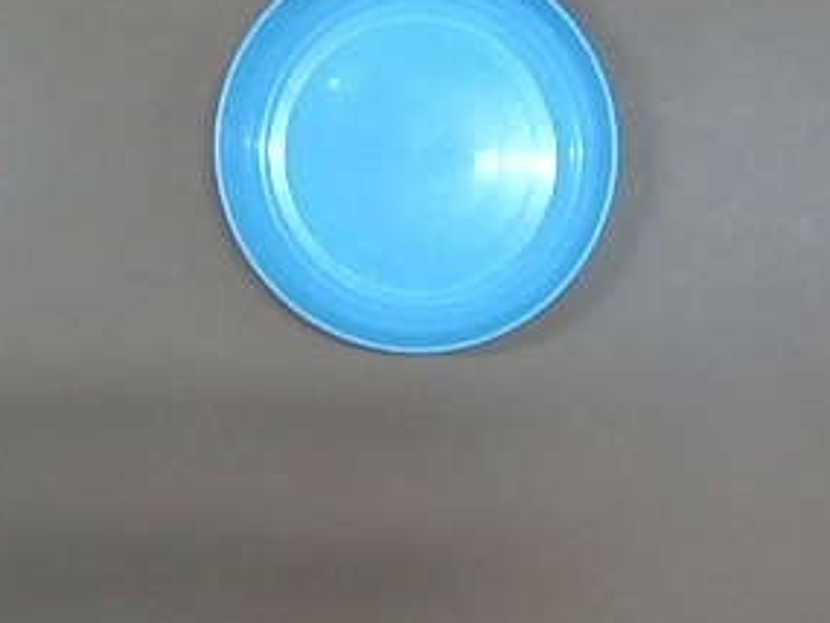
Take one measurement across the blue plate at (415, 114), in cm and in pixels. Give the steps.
Physical size ≈ 19.6 cm
Edge pixels: (216, 148), (615, 148)
Size in pixels = 615 − 216 = 399 px
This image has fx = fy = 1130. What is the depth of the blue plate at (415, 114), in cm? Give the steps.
Distance from the camera = focal length × physical size / size in pixels = 1130 × 19.6 / 399 = 55.5 cm
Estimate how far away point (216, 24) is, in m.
0.570
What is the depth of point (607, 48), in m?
0.564
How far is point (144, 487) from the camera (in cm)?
60.3
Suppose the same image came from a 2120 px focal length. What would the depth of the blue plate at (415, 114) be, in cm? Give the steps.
Distance from the camera = focal length × physical size / size in pixels = 2120 × 19.6 / 399 = 104.1 cm
